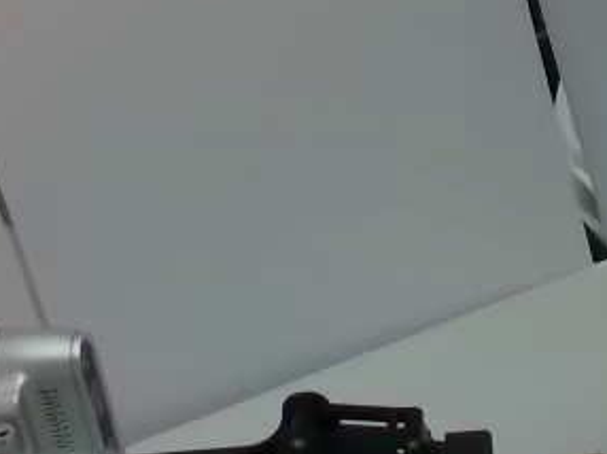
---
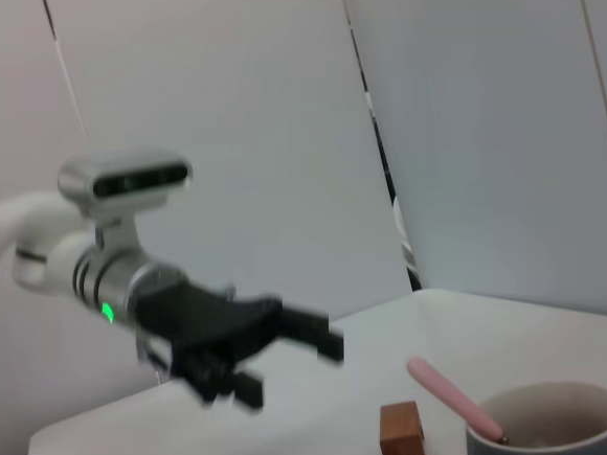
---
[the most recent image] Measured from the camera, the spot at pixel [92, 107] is 85.2 centimeters away.
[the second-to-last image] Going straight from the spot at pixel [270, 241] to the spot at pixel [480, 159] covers 17.5 centimeters.
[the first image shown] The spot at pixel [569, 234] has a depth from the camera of 99.3 centimeters.
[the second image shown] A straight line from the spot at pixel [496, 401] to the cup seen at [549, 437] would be 3.2 centimeters long.
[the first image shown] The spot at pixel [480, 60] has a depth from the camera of 96.9 centimeters.
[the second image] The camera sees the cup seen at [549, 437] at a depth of 35.2 centimeters.
